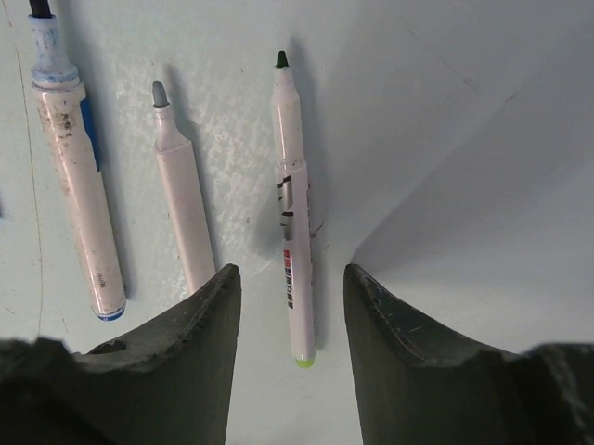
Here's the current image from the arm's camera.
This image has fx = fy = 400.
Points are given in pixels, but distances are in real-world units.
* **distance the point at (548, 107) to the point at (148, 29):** 11.0 cm.
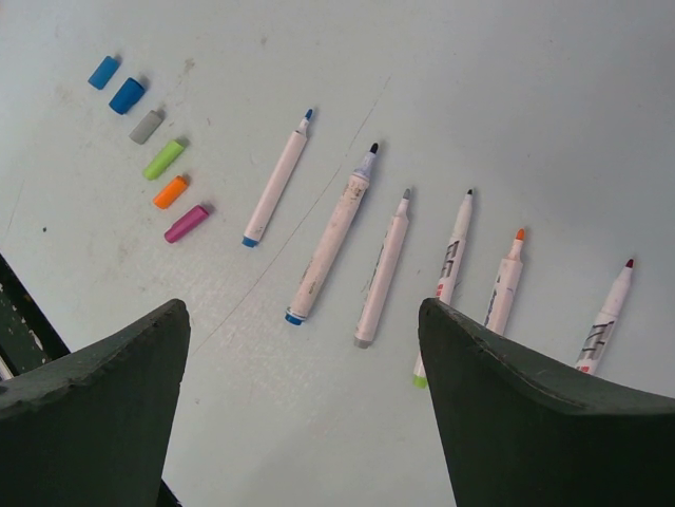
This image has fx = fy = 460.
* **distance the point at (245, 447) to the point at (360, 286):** 15.1 cm.
